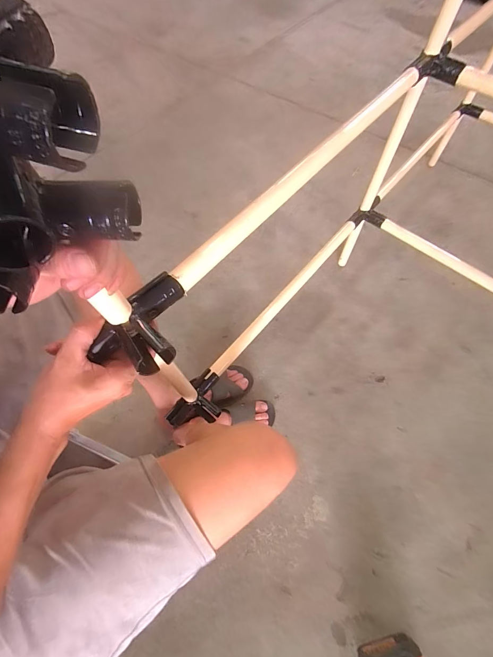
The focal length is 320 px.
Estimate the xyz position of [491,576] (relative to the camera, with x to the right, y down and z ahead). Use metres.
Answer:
(0.519, 0.525, 0.682)

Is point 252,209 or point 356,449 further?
point 356,449

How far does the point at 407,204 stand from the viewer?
1178 mm

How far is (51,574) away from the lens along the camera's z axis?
0.954ft

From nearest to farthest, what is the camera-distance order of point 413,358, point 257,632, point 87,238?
1. point 87,238
2. point 257,632
3. point 413,358

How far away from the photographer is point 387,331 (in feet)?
3.141

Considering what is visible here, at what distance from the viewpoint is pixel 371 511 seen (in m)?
0.734

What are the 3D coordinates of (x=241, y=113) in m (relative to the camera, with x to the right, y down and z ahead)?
(-0.020, -0.952, 1.423)

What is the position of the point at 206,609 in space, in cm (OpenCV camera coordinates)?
(-8.3, 58.7, 67.2)

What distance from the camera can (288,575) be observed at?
68.6 cm

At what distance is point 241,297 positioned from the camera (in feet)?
3.273

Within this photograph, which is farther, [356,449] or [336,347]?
[336,347]

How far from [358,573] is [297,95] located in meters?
1.965

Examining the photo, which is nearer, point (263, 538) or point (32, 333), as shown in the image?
point (32, 333)

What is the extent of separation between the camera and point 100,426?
32.65 inches

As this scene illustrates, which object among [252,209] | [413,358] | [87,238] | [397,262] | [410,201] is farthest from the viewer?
[410,201]

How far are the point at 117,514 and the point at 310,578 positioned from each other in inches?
22.45

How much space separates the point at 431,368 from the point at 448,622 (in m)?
0.551

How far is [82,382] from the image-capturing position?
11.71 inches

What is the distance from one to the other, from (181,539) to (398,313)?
0.892 metres

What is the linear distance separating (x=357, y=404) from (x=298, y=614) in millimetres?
469

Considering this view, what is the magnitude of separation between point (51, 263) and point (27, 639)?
317 millimetres

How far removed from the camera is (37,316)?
0.413 metres
